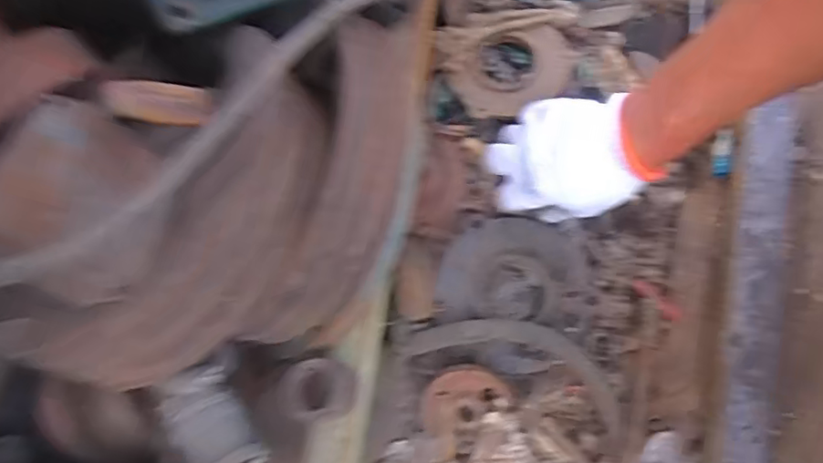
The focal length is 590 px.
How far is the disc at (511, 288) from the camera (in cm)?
55.6
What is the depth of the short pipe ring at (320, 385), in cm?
38.2
